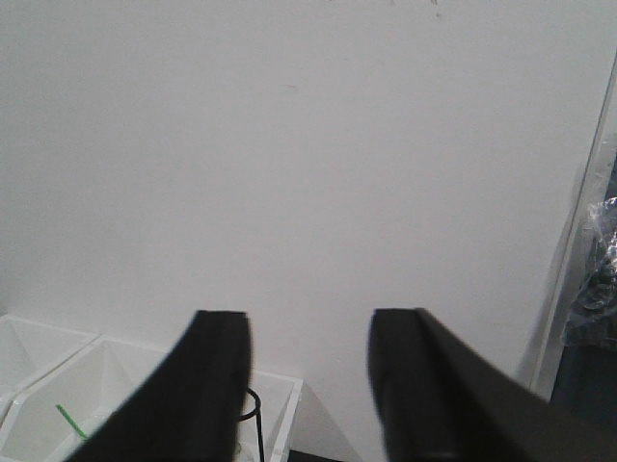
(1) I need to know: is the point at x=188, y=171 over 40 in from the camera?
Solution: no
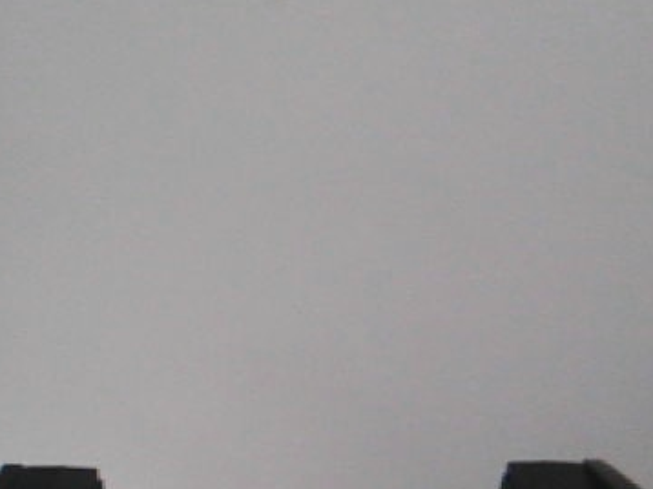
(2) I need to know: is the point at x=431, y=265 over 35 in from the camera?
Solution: no
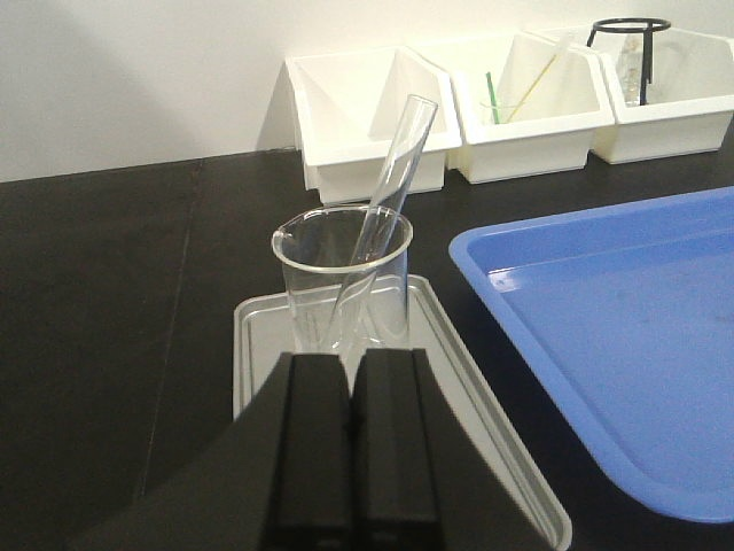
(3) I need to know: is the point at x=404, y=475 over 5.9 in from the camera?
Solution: no
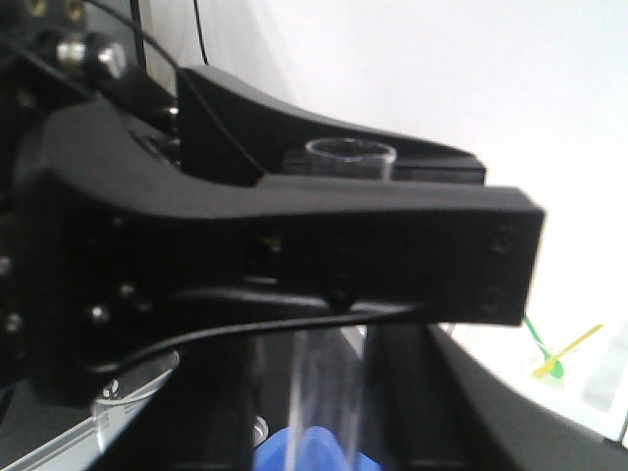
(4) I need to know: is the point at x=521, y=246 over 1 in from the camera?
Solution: yes
